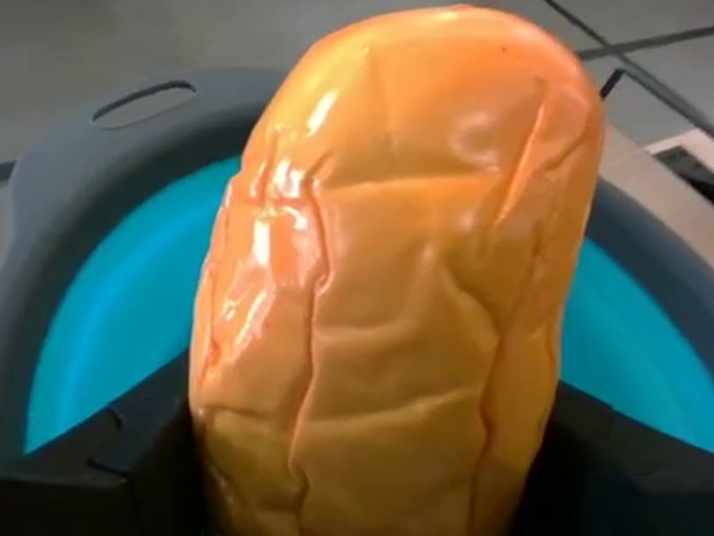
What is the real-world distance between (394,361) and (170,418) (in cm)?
3.1

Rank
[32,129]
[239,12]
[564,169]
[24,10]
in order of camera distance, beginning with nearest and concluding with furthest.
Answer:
1. [564,169]
2. [32,129]
3. [24,10]
4. [239,12]

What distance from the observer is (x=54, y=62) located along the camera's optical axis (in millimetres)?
1725

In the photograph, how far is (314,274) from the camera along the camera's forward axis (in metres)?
0.065

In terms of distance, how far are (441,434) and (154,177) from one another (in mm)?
114

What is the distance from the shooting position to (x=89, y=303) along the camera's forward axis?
0.425 ft

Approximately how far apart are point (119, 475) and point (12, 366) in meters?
0.065

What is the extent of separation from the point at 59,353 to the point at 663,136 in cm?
269.0

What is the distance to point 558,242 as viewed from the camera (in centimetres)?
6.6

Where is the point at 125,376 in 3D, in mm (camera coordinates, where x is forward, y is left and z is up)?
(135, 61, -29)

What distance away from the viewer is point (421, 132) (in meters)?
0.062

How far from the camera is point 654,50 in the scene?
283.6cm

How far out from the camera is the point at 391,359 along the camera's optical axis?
65 mm

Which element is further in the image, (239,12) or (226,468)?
(239,12)

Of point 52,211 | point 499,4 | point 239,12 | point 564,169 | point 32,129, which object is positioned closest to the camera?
point 564,169

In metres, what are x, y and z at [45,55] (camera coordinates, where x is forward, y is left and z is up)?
(1.738, 1.070, 0.732)

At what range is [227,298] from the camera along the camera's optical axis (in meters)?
0.071

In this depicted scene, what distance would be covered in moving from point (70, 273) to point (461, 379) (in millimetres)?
100

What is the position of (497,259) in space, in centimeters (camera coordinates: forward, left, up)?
(6.4, -1.6, 0.1)

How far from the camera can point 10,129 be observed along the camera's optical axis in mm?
1501

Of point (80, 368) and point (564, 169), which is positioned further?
point (80, 368)

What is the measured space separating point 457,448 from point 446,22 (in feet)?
0.166

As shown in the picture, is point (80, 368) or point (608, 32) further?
point (608, 32)
